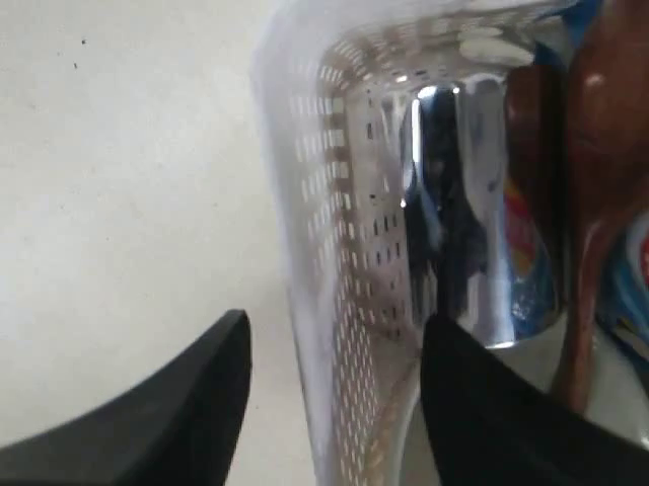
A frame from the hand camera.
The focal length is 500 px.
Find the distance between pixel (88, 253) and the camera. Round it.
22 cm

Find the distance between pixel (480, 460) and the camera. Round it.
8 cm

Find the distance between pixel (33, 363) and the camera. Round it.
24 cm

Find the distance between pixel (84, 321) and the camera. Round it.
23 cm

